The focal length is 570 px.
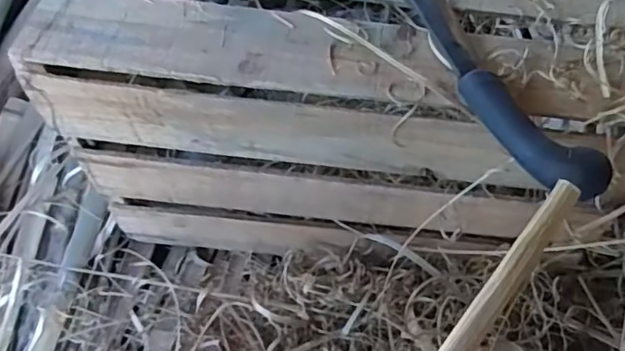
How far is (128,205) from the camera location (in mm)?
745

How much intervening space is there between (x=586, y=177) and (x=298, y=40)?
279 mm

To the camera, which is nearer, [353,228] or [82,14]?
[82,14]

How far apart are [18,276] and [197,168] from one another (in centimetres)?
31.2

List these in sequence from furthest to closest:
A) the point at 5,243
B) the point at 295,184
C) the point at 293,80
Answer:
1. the point at 5,243
2. the point at 295,184
3. the point at 293,80

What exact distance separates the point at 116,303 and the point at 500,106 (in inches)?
22.46

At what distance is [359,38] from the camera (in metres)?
0.523

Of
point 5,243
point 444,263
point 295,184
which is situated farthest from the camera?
point 5,243

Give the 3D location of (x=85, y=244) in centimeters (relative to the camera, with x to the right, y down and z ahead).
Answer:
(-30.5, 9.2, 83.4)

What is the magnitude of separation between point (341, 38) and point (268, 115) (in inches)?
3.89

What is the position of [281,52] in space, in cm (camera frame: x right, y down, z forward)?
(-2.6, -11.2, 52.5)

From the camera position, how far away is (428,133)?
0.521 meters

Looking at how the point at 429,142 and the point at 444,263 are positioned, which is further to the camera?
the point at 444,263

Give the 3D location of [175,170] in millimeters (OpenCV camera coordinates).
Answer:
(-146, -7, 650)

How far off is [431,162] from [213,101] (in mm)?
215

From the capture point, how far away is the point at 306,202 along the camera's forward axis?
2.133ft

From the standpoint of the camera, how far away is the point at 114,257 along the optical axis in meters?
0.834

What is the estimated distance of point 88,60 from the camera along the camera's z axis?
1.735 feet

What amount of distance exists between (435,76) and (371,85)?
0.058 metres

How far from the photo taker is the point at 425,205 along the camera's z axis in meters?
0.610

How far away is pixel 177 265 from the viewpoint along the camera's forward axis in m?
0.832

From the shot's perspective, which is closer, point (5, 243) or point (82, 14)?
point (82, 14)

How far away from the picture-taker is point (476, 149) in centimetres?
53.3
